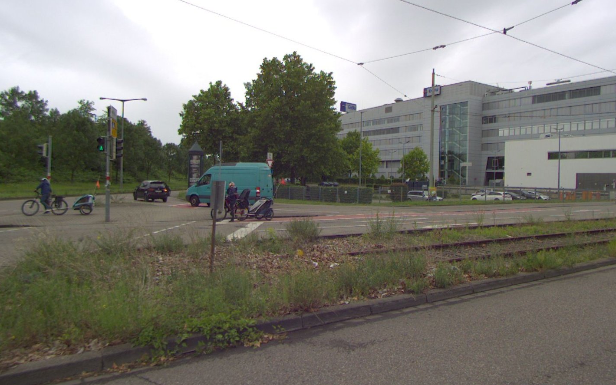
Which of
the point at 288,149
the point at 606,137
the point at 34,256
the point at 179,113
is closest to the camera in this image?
the point at 34,256

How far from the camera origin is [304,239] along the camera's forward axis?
30.3 feet

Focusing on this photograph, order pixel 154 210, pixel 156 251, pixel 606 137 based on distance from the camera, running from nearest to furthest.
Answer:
1. pixel 156 251
2. pixel 154 210
3. pixel 606 137

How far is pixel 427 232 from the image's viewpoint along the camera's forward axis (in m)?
13.1

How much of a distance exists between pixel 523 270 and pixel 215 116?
141 ft

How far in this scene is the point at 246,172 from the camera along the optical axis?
1024 inches

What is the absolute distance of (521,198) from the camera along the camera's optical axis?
39626 millimetres

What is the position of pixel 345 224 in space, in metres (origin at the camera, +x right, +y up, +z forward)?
(1.32, -1.10, 15.51)

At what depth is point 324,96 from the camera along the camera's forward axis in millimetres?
46009

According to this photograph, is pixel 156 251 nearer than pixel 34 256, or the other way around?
pixel 34 256

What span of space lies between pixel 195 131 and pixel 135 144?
32.3 m

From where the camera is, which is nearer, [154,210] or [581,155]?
[154,210]

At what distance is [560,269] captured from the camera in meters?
7.98

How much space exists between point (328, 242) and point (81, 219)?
1011 centimetres

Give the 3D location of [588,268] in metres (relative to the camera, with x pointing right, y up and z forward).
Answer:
(5.18, -1.35, 8.22)

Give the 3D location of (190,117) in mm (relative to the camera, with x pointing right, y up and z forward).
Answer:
(-13409, 8196, 47833)

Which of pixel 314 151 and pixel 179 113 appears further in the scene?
pixel 179 113

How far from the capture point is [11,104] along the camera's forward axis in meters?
58.5

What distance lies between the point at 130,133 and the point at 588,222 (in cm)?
7186

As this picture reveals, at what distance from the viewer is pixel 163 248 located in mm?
8212

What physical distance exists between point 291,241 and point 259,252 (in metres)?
0.85

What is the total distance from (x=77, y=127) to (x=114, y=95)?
22473 millimetres

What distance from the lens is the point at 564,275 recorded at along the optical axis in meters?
7.48
